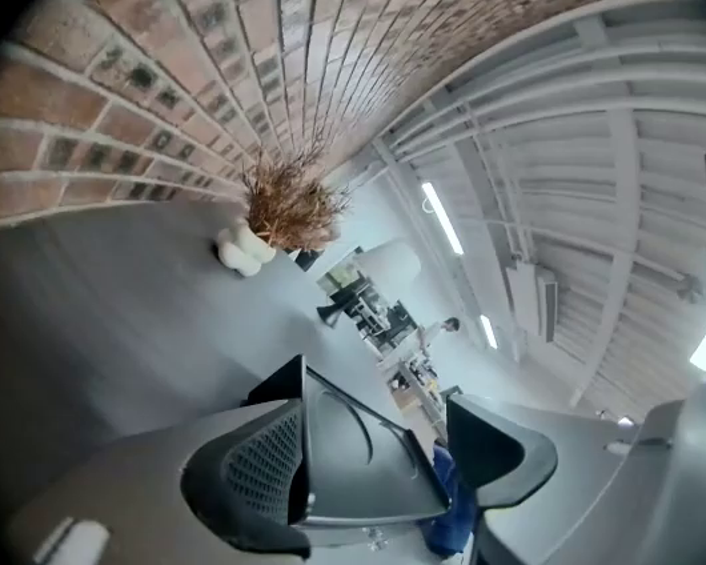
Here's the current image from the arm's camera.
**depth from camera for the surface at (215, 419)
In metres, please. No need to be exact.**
About 0.07m.

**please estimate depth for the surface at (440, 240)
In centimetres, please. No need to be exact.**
Around 359cm.

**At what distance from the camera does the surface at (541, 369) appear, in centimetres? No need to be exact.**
Maybe 310cm.

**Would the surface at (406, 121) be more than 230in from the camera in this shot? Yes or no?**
no

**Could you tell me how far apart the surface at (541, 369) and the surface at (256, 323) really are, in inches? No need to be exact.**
That's roughly 214in.

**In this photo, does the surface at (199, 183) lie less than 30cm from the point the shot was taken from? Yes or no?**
no

